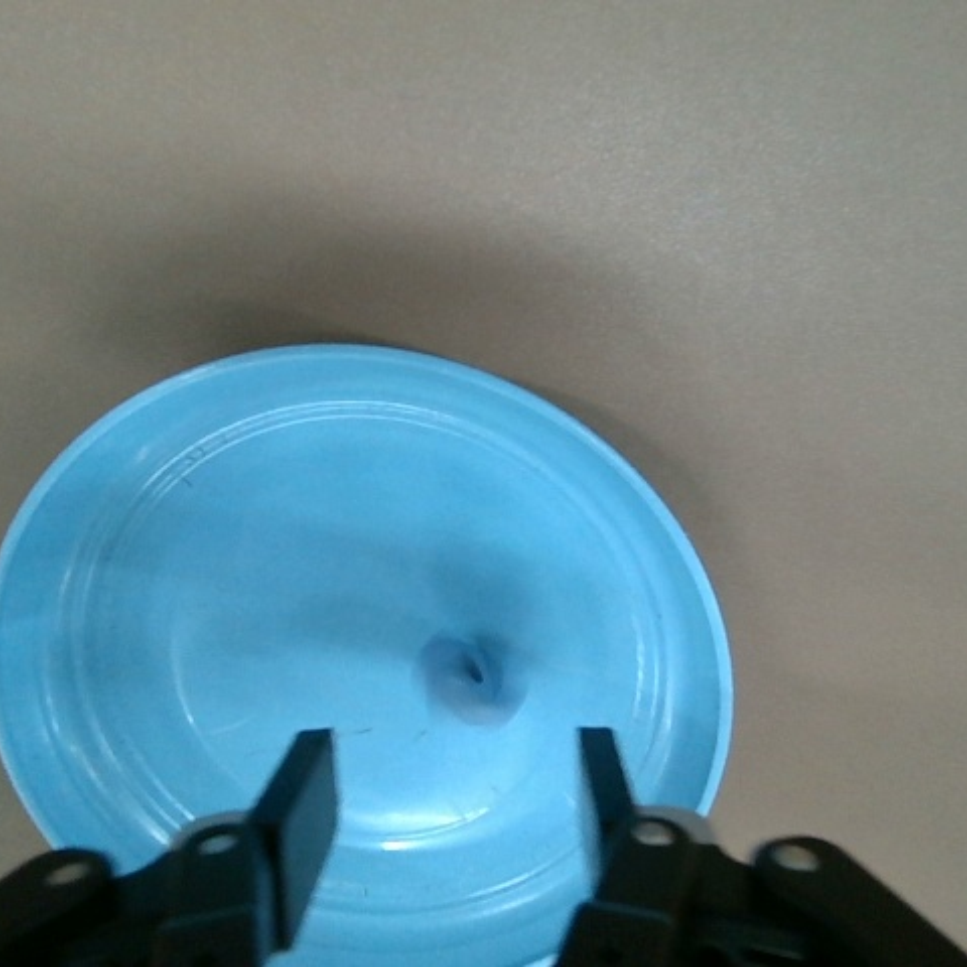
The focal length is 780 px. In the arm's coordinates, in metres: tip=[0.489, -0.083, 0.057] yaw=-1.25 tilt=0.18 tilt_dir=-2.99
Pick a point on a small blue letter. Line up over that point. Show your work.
Small blue letter: at (470, 675)
Spot straight below the gripper: (471, 641)
Offset right in the picture ≈ -0.001 m
Offset up in the picture ≈ -0.011 m
Picture right, in the arm's axes = (cos(yaw), sin(yaw)) = (cos(-1.25), sin(-1.25)) = (0.315, -0.949)
Picture up, in the arm's axes = (-sin(yaw), cos(yaw)) = (0.949, 0.315)
Move = offset right * picture right + offset up * picture up = -0.001 * (0.315, -0.949) + (-0.011) * (0.949, 0.315) = (-0.011, -0.003) m
Target = tip + move = (0.489, -0.083) + (-0.011, -0.003) = (0.478, -0.086) m
Length of the move = sqrt((-0.011)^2 + (-0.003)^2) = 0.011 m
Already lined up (within 0.02 m)? 0.011 < 0.02, so yes
